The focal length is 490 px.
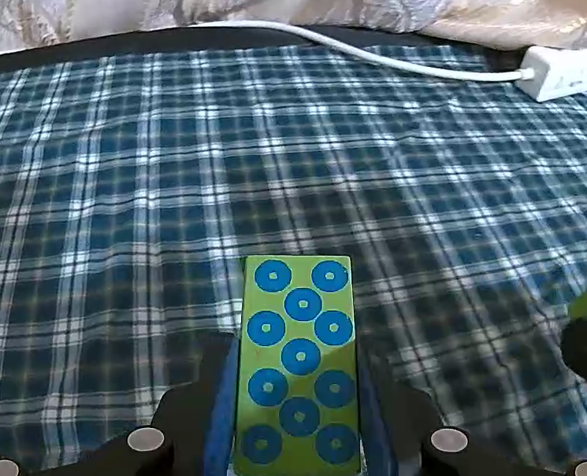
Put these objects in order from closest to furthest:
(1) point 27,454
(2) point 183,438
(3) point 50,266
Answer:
1. (2) point 183,438
2. (1) point 27,454
3. (3) point 50,266

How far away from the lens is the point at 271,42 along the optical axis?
0.391 m

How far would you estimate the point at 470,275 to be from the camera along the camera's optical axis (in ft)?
0.789

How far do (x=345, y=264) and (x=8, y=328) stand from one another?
159mm

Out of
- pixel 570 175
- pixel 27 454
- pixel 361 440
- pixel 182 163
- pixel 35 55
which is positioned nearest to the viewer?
pixel 361 440

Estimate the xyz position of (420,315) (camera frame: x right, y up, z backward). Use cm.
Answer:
(5.9, -3.7, -22.1)

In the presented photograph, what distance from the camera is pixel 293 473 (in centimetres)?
10.0

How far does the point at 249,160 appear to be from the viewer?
0.285 m

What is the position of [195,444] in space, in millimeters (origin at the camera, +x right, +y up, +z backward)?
(-16, -35, -76)

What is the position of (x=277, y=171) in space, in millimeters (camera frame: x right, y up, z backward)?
(-9, 39, -281)

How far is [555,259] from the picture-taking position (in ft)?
0.833

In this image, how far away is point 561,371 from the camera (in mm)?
202

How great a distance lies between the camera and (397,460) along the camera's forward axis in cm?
7.2

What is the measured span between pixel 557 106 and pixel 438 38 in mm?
131

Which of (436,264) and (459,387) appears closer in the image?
(459,387)

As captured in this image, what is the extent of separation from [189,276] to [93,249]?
5.2 centimetres

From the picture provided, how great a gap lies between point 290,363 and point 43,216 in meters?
0.187

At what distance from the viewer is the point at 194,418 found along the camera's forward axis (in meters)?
0.082

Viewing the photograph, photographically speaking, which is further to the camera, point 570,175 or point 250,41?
point 250,41

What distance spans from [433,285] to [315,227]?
67mm

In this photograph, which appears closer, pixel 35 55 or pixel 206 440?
pixel 206 440

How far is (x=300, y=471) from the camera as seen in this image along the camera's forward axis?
3.93 inches

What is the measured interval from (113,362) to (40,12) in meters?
0.325
